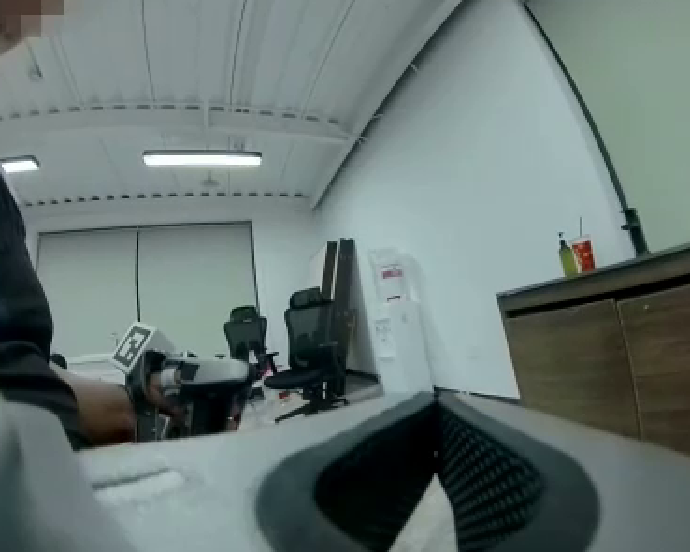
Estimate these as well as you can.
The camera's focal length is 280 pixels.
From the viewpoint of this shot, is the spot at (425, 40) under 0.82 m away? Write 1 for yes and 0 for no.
0

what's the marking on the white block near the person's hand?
It has a black and white square pattern like a fiducial tag.

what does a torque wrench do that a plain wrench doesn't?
It lets you tighten a fastener to a set torque so you don't over- or under-tighten it.

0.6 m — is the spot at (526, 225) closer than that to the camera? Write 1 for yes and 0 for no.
0

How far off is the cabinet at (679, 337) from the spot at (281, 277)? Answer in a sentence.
It's about 4.77 m.

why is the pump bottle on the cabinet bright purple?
It isn't purple, the pump bottle is yellow-green with a dark pump top.

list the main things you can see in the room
office chairs, wooden cabinet, pump bottle, red cup, ceiling lights, window blinds

